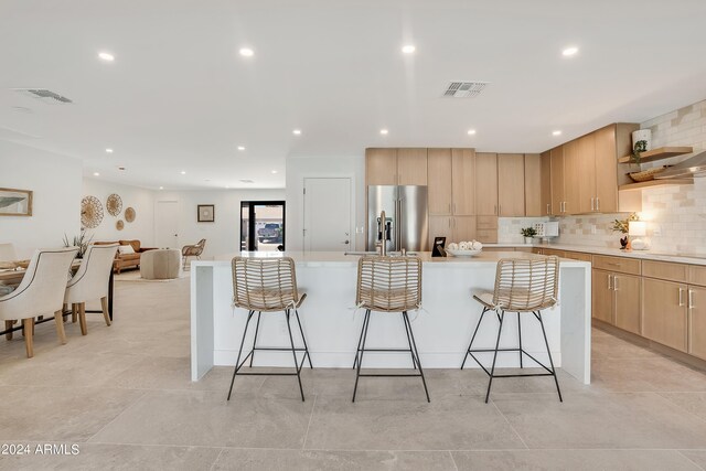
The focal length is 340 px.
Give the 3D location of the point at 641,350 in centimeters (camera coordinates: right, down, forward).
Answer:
(279, 111, 329)

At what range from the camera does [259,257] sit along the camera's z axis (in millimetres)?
2494

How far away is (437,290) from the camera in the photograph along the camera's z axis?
2758 millimetres

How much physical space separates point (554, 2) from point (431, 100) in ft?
4.89

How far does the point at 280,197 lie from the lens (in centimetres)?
1119

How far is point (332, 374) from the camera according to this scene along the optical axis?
266cm

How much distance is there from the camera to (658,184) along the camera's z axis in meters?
3.54

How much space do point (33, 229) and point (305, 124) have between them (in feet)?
16.5

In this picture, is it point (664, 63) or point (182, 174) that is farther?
point (182, 174)

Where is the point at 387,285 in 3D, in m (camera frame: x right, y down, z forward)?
(0.24, 0.34, 2.35)

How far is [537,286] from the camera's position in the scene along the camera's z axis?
2.27 m

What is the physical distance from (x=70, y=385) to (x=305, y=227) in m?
3.89

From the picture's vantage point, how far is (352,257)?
2.81 meters

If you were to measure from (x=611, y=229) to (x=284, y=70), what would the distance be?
177 inches

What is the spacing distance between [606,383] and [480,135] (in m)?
3.24

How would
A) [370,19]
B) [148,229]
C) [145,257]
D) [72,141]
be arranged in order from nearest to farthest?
1. [370,19]
2. [72,141]
3. [145,257]
4. [148,229]

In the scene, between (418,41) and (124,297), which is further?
(124,297)

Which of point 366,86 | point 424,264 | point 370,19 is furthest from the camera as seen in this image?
point 366,86

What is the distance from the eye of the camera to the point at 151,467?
1630 millimetres

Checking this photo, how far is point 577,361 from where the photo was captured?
2590 millimetres

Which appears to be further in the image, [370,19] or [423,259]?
[423,259]

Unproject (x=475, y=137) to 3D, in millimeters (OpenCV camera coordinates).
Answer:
(1711, -1366, 4734)

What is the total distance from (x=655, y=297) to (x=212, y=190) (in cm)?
1105
